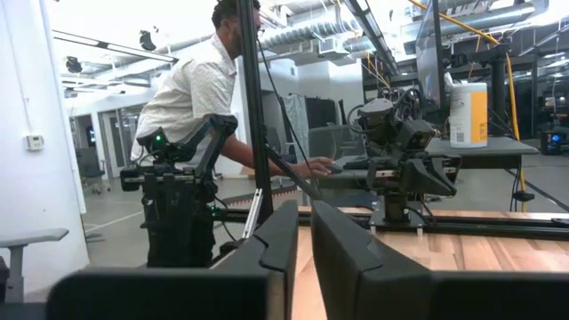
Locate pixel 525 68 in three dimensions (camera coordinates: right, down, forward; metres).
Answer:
(3.540, -1.370, 4.160)

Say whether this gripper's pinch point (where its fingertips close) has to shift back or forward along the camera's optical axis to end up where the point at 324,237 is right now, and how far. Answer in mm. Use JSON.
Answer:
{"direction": "back", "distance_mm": 18}

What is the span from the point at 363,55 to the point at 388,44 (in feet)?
2.806

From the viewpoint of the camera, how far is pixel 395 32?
361.1cm

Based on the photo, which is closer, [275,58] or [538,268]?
[538,268]

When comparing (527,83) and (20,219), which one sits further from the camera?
(527,83)

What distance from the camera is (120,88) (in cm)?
481.3

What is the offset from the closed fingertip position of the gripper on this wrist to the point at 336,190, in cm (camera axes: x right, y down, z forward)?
(20.7, 9.3, 104.5)

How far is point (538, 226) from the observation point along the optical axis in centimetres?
63.9

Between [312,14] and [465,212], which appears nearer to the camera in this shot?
[465,212]

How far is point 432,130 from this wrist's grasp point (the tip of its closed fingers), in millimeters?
473

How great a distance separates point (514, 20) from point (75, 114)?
20.495ft

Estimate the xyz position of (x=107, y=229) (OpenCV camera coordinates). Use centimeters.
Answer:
(-204.2, 78.7, 337.4)

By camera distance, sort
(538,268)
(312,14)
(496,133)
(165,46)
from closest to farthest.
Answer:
(538,268), (496,133), (312,14), (165,46)

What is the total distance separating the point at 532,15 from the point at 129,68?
5640 millimetres

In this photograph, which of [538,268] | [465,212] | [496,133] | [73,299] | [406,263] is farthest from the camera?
[496,133]

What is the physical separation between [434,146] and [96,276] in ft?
3.995

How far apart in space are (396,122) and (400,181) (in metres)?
0.133

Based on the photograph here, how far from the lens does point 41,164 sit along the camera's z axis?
2173 millimetres

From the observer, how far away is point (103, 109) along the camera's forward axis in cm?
471.5

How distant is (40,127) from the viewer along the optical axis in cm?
216.9

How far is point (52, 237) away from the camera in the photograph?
3.440ft

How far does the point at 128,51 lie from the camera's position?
161.02 inches

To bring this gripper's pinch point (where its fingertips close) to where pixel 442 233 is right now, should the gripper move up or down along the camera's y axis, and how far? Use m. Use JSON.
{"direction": "down", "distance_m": 0.147}

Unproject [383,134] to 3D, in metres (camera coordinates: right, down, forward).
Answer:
(0.198, -0.054, 0.564)

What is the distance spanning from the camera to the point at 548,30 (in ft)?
13.172

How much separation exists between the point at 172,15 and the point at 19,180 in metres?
3.098
